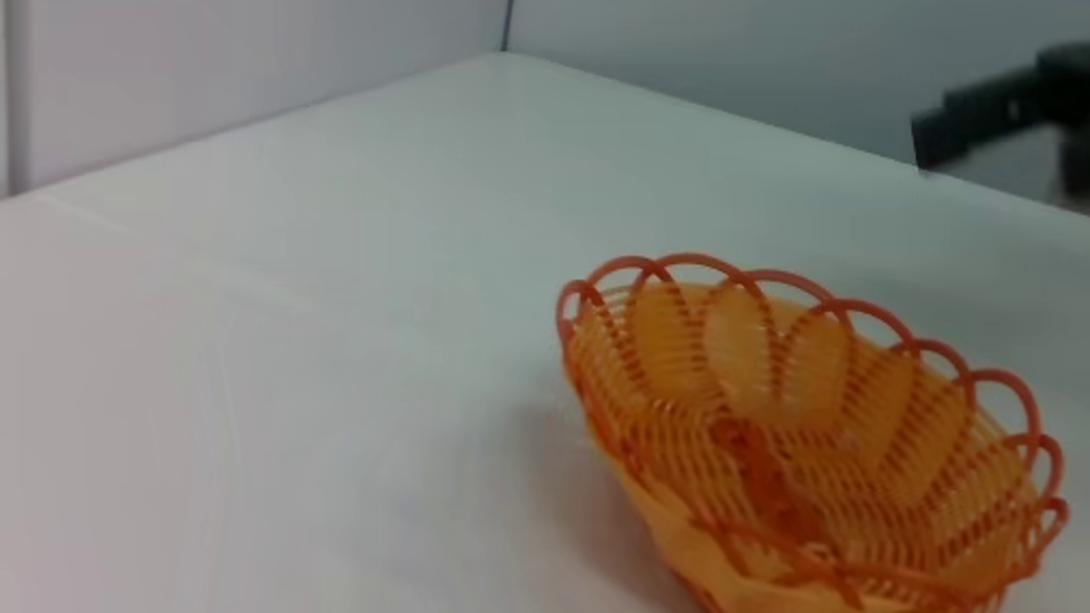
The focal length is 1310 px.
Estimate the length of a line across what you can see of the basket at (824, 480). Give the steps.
Real span ≈ 13.9 cm
Edges: (561, 346), (1021, 580)
Apparent span = √((1021 - 561)² + (580 - 346)²) = 516 px
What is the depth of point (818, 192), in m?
0.69
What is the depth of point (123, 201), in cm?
50.5
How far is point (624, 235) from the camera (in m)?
0.58
